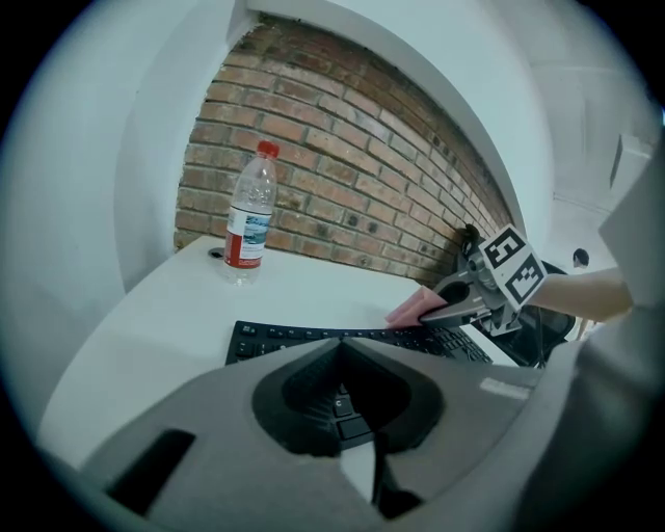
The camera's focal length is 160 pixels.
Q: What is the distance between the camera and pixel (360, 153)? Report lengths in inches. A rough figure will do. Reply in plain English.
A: I'd estimate 16 inches.
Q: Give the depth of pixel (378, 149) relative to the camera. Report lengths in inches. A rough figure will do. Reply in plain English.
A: Maybe 16 inches.
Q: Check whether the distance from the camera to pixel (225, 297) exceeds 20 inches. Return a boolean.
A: False
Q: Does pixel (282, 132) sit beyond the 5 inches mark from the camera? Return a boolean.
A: True
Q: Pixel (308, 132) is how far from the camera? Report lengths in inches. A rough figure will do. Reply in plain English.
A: The depth is 13 inches.
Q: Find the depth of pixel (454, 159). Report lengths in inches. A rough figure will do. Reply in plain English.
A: Somewhere near 20 inches.
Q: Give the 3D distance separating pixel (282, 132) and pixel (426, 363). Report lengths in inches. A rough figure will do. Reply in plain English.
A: Looks like 20 inches.
